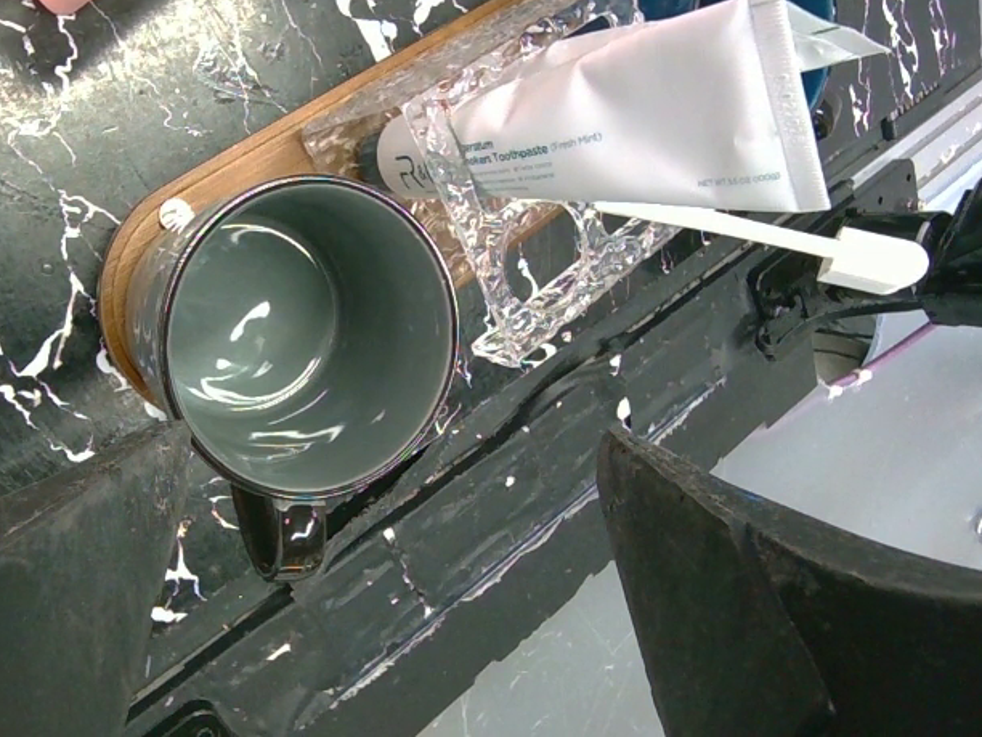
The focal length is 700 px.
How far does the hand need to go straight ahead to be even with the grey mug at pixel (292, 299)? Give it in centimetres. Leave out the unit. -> 10.8
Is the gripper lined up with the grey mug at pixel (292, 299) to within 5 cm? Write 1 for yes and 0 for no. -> 0
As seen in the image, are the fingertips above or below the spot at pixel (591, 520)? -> above
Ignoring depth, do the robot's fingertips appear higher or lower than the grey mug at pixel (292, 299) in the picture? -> lower
